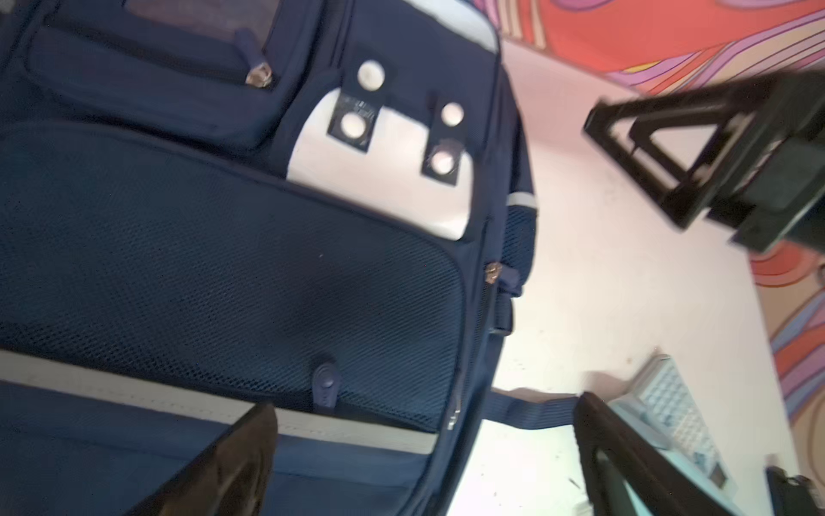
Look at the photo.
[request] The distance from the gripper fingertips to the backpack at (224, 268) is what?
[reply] 110 mm
